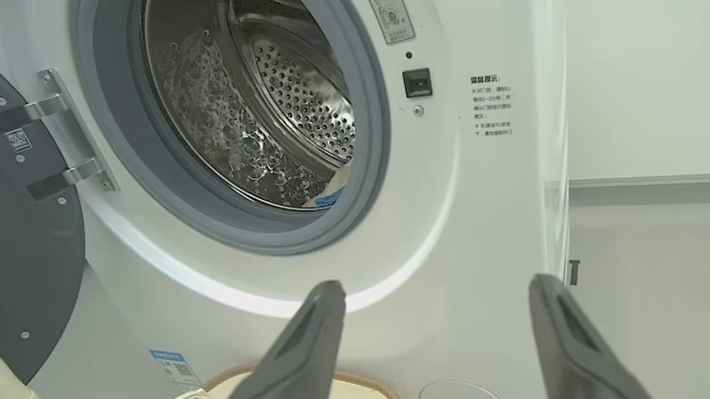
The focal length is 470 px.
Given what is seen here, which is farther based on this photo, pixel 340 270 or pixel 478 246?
pixel 340 270

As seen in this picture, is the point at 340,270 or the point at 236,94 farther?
the point at 236,94

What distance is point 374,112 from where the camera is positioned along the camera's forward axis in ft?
1.334

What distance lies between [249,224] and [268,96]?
0.244 meters

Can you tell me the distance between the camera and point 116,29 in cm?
52.7

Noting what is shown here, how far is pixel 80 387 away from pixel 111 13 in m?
0.703

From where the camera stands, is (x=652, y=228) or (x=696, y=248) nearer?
(x=696, y=248)

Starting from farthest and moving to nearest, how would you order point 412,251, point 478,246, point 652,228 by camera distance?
point 652,228 > point 412,251 > point 478,246

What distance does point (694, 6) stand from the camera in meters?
0.731

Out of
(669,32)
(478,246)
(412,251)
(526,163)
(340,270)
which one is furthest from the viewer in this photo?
(669,32)

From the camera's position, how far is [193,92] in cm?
64.3

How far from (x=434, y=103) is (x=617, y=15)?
2.039 feet

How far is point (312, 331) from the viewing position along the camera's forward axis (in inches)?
3.48

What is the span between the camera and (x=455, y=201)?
1.293ft

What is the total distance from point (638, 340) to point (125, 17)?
781 mm

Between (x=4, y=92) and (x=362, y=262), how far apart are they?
1.269ft

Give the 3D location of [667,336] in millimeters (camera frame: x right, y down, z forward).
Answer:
(474, 208, 630)

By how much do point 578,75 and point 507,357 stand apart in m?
0.625

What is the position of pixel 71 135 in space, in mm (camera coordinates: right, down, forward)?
(-302, -68, 563)

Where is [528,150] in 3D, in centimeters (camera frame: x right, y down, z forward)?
(13.3, -3.9, 34.7)

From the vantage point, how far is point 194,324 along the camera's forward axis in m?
0.650

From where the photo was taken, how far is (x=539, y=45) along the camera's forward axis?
0.323 meters

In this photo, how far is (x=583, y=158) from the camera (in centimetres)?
92.1
